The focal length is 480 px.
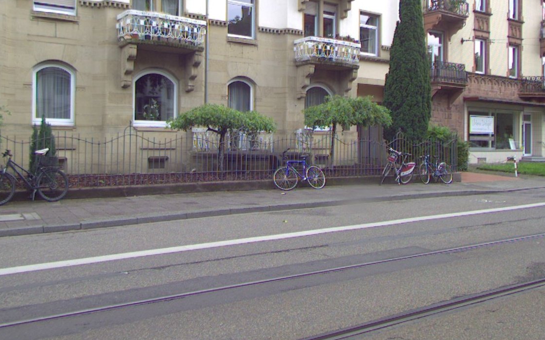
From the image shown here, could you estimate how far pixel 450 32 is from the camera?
90.1ft

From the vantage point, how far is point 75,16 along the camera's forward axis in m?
15.6

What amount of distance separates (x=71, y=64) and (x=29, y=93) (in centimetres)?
164

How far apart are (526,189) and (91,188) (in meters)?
12.7

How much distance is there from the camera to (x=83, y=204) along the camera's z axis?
9.52 meters

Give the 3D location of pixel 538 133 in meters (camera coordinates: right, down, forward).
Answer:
(17.35, -2.36, 33.37)

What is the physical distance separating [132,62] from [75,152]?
3598 millimetres

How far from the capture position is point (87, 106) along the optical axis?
52.7 feet

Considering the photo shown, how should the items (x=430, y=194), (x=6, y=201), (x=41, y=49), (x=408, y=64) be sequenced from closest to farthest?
1. (x=6, y=201)
2. (x=430, y=194)
3. (x=41, y=49)
4. (x=408, y=64)

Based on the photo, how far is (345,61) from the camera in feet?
69.0

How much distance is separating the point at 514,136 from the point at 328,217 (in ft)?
87.7

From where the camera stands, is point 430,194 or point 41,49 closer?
point 430,194

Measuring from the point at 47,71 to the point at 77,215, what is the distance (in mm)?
9448

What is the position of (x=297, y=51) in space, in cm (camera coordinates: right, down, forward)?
(102, -486, 2050)

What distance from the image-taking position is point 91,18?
52.3 ft

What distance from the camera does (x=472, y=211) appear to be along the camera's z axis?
34.3ft

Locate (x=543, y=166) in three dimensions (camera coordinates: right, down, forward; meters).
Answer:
(11.95, -0.20, 22.68)

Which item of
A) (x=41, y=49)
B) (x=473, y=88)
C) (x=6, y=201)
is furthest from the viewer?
(x=473, y=88)

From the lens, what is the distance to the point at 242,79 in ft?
65.6

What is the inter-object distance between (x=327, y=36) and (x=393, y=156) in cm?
686

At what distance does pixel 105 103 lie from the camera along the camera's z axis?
1608cm

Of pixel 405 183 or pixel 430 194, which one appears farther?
pixel 405 183

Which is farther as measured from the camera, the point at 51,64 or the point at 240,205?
the point at 51,64
